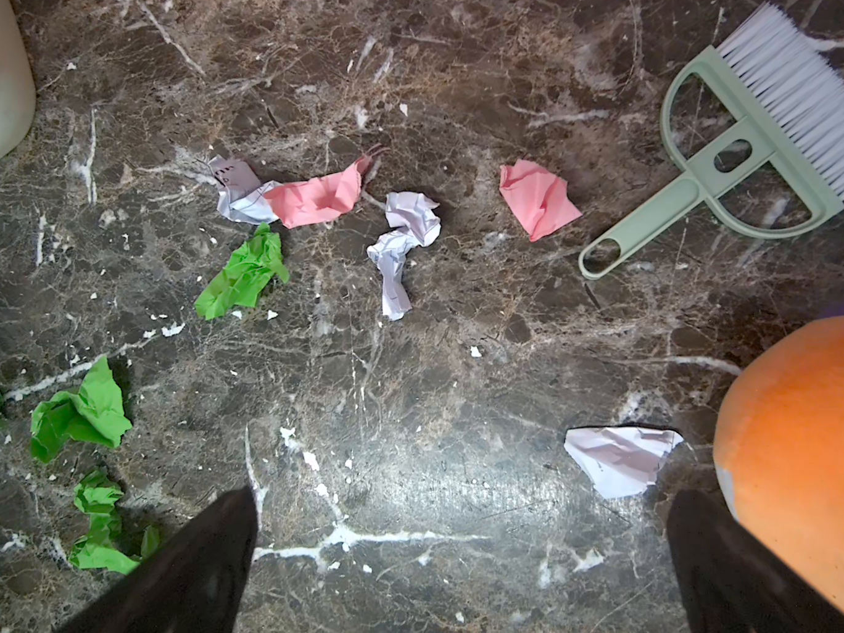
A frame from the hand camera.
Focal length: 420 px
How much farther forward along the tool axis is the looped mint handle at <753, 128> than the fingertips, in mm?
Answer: Estimated 177 mm.
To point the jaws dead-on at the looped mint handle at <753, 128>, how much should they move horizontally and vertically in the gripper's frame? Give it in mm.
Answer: To line the gripper up with the looped mint handle at <753, 128> in its own frame, it should move 166 mm to the right and 53 mm up.
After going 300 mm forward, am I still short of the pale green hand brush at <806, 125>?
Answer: No
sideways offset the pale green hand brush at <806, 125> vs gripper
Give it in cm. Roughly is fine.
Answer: Roughly 19 cm to the right.
